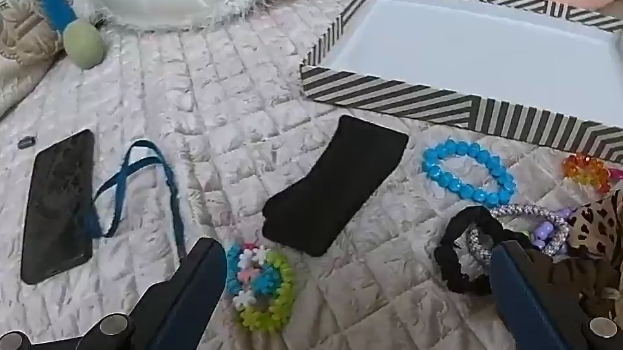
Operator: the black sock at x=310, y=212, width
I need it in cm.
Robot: Somewhere near 4.0 cm.
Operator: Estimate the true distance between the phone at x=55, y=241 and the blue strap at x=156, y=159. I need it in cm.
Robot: Looks like 11.2 cm.
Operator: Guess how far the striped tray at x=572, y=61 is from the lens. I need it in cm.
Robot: 38.9 cm, roughly.
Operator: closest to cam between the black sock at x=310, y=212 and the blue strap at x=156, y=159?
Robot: The black sock is in front.
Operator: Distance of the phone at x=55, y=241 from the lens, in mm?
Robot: Roughly 243 mm.
